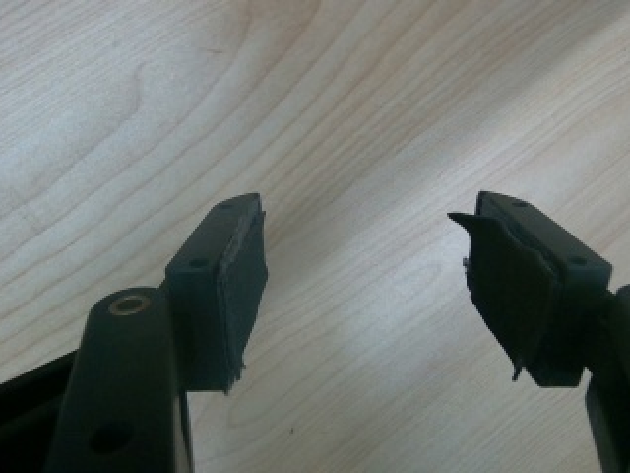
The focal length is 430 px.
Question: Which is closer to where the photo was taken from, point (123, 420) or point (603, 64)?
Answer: point (123, 420)

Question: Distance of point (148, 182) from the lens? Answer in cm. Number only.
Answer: 16.6

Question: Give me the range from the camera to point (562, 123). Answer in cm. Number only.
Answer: 18.2

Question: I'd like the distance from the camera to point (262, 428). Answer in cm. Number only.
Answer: 16.9

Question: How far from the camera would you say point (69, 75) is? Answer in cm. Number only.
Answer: 16.4

